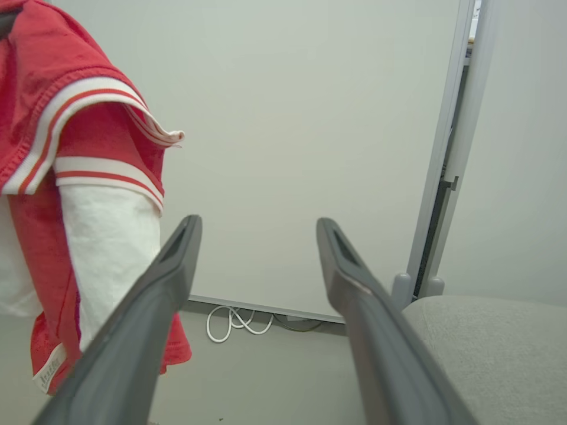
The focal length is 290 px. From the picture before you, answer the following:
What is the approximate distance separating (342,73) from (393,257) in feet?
1.501

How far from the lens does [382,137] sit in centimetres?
66.7

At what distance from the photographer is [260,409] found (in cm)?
62.9

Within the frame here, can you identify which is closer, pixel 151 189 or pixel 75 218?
pixel 75 218

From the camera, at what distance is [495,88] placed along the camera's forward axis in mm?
606

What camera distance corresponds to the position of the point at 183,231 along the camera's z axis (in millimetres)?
96

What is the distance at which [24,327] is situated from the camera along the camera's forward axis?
2.525ft

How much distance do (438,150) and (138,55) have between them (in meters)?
0.738

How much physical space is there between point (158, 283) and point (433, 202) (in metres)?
0.733

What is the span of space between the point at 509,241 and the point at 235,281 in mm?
696

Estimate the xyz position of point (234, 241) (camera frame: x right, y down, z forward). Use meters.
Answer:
(-0.137, 0.080, 0.797)

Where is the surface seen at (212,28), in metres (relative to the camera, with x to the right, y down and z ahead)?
(-0.161, -0.416, 0.636)

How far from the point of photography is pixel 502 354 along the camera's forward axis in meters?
0.355

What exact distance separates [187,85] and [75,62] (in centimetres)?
60.9

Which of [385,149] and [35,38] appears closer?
[35,38]

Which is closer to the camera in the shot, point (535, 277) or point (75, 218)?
point (75, 218)

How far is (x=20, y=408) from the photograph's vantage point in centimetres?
55.5

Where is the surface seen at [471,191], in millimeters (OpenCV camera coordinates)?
(423, -47, 679)

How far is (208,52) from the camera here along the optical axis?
2.138 ft

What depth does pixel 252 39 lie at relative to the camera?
63.3 cm

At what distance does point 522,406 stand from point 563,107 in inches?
23.89
